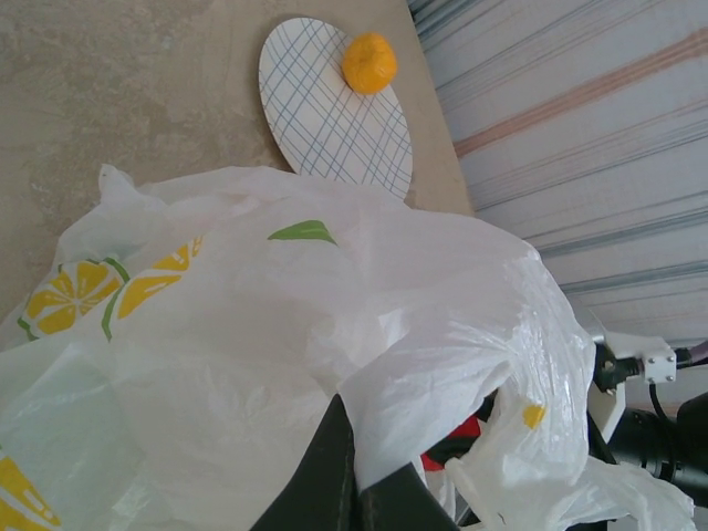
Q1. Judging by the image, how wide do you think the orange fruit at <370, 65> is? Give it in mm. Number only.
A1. 65

